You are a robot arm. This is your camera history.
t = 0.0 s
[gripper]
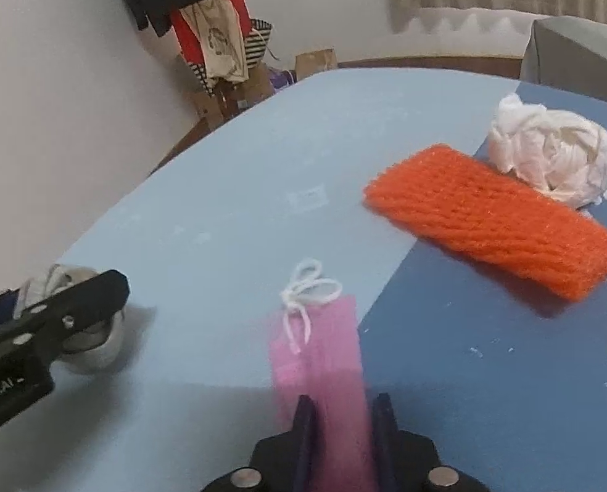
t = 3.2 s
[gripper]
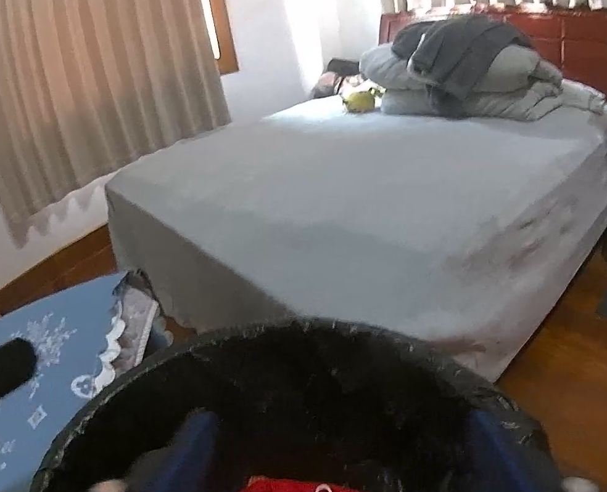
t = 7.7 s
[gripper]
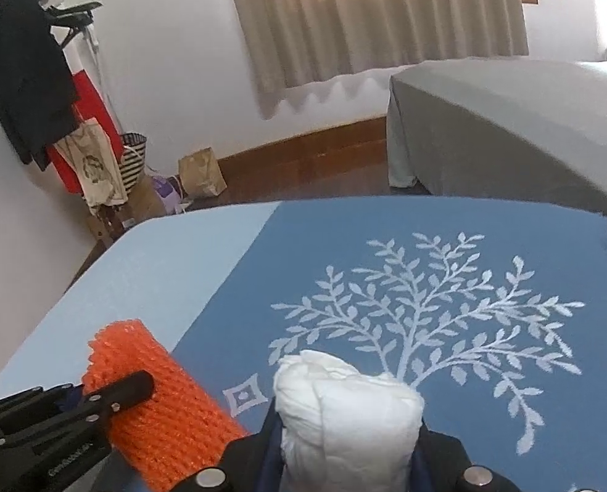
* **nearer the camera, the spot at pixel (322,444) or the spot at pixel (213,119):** spot at pixel (322,444)
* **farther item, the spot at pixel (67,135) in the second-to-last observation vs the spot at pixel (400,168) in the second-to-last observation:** spot at pixel (67,135) in the second-to-last observation
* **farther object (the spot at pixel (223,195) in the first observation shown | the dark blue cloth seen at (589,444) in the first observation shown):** spot at pixel (223,195) in the first observation shown
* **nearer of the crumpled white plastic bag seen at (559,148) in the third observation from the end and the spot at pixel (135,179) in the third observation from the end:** crumpled white plastic bag seen at (559,148) in the third observation from the end
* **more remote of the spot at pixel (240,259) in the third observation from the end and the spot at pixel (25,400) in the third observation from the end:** spot at pixel (240,259) in the third observation from the end
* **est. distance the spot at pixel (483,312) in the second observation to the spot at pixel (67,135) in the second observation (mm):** 2195
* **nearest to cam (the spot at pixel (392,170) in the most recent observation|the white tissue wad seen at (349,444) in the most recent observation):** white tissue wad seen at (349,444) in the most recent observation
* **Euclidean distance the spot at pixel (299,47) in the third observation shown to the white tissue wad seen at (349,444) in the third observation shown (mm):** 1982
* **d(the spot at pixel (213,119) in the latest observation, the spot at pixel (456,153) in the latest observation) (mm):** 1437
